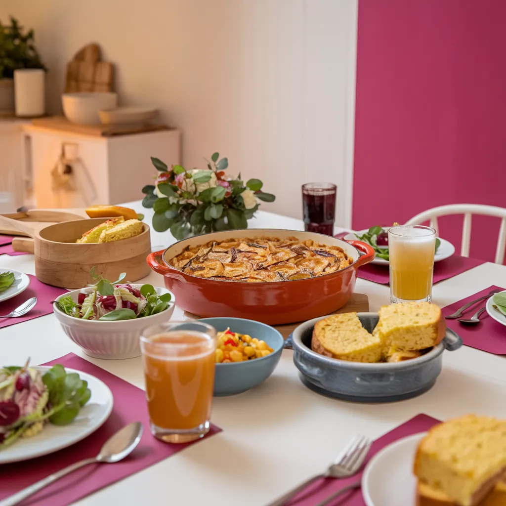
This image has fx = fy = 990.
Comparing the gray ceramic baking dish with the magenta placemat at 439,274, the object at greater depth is the magenta placemat.
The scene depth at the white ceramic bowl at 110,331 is 123 centimetres.
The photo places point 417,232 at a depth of 141 centimetres.
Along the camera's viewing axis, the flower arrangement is 173 centimetres out.
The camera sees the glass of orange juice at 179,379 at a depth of 105 centimetres.
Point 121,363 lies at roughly 126 centimetres from the camera.
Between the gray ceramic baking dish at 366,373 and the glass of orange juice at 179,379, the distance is 22 centimetres.
